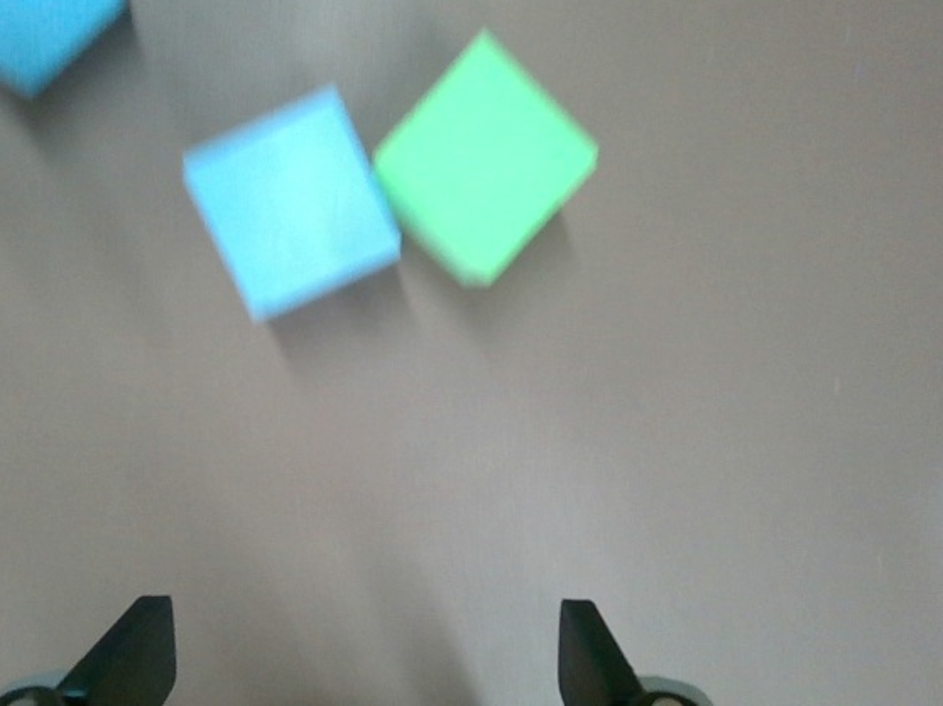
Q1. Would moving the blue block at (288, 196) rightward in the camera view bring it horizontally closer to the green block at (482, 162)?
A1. yes

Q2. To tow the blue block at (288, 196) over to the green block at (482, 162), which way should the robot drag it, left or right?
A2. right

